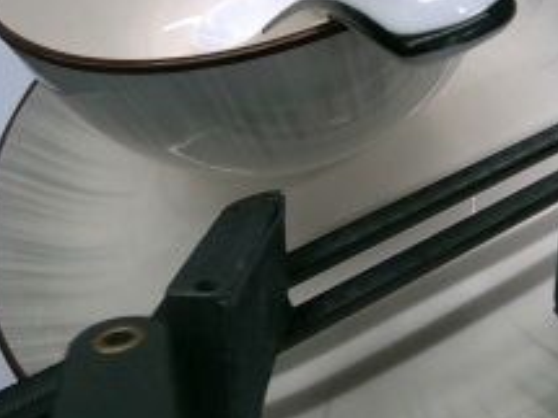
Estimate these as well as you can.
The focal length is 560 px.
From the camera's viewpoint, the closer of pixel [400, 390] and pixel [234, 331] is pixel [234, 331].
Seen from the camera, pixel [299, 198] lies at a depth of 16 cm.
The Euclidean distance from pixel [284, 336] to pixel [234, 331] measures 2 cm.
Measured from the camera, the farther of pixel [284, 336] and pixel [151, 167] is pixel [151, 167].
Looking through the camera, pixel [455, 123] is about 16 cm away.
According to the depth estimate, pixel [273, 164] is 12 cm from the camera.
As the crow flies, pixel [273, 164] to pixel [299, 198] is 4 cm.
